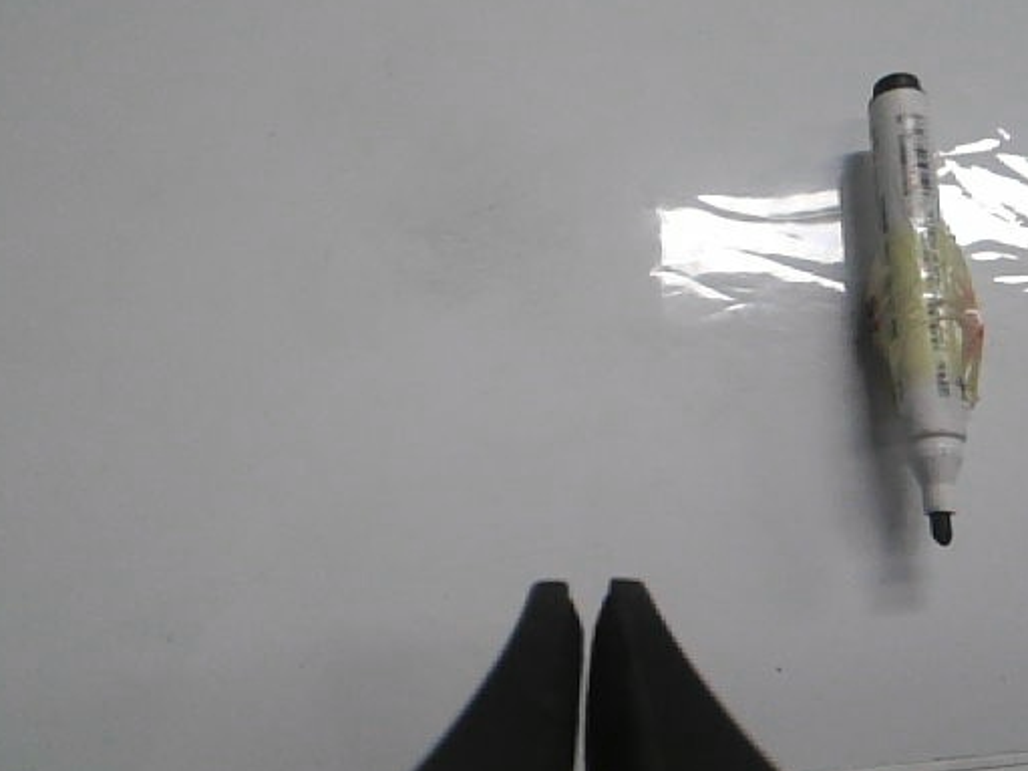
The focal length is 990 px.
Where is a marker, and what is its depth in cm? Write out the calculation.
Location: (922, 304)
Endpoints: (871, 321), (974, 295)
Apparent size = sqrt((974 - 871)^2 + (321 - 295)^2) = 106 px
Real size: about 2.7 cm
Distance from the camera = focal length * real size / apparent size = 990 * 2.7 / 106 = 25.2 cm
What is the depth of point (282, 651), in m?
0.255
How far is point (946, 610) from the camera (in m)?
0.253
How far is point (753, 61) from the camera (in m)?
0.313
